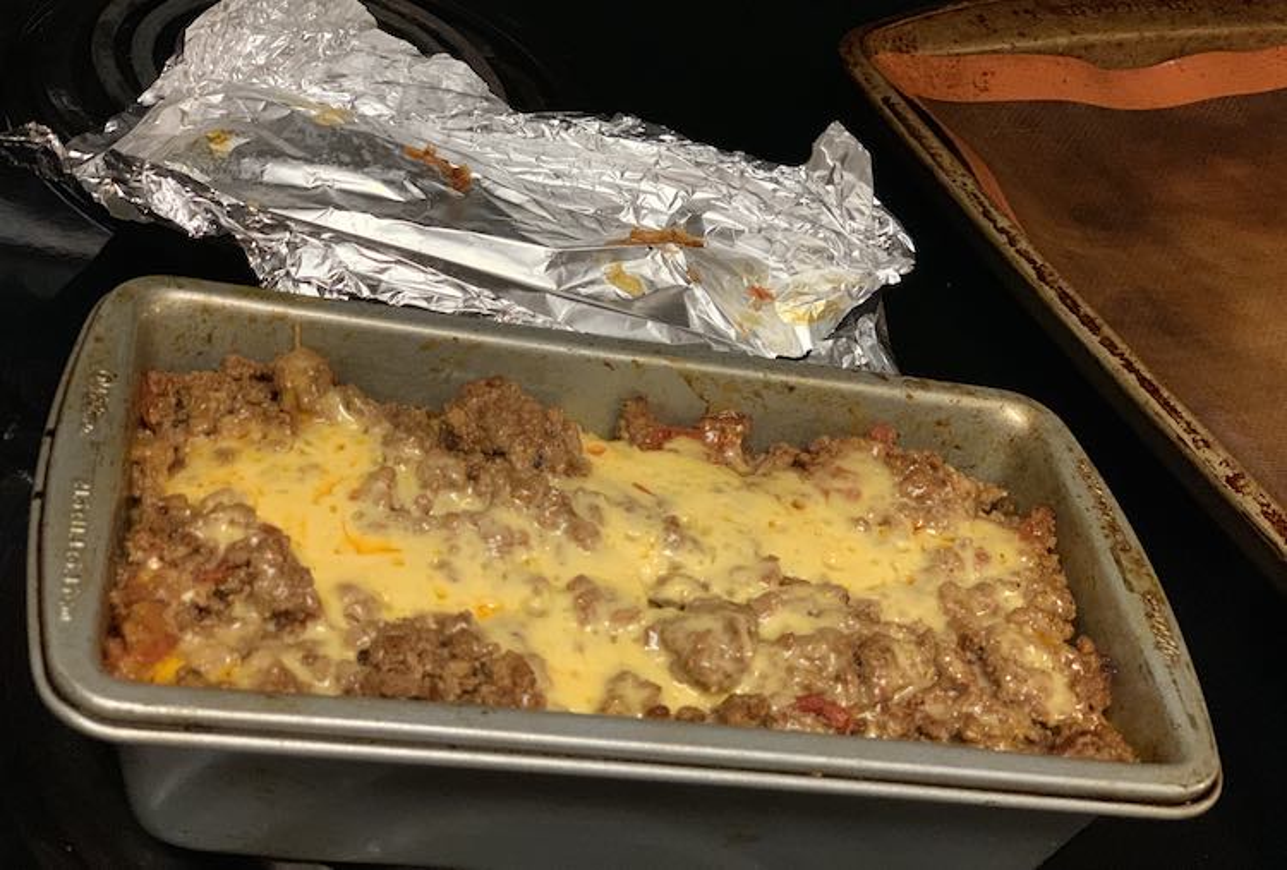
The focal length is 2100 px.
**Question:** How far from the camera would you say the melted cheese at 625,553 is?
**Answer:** 17.7 inches

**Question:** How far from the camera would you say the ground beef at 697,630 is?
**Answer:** 16.9 inches

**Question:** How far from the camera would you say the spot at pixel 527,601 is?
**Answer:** 17.0 inches

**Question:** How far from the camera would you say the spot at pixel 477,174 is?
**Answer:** 22.1 inches

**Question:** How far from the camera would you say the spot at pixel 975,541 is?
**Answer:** 18.9 inches

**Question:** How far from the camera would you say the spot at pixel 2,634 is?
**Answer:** 18.0 inches

